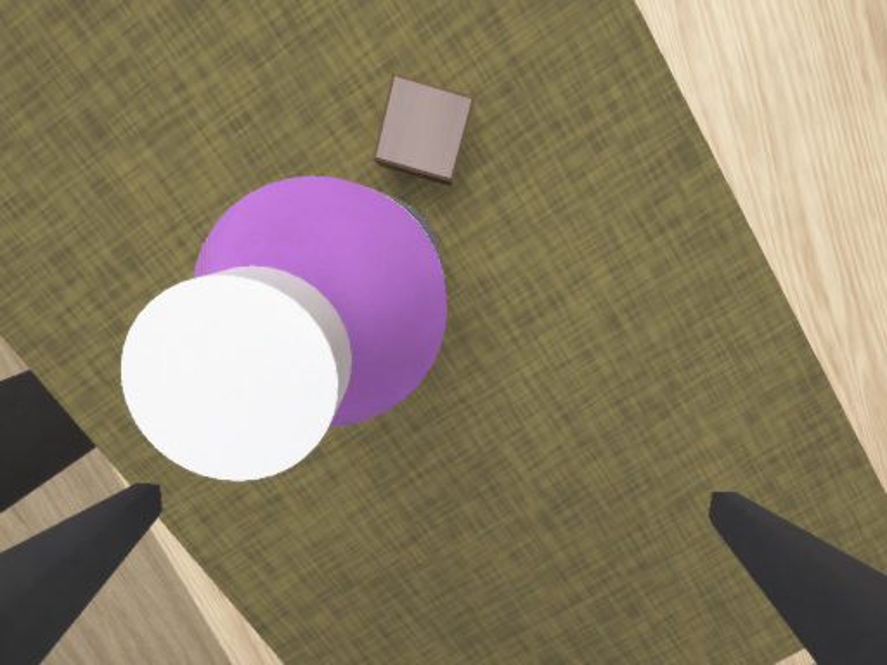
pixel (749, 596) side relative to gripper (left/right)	right
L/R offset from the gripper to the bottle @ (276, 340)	left by 0.022 meters
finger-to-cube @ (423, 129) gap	0.175 meters
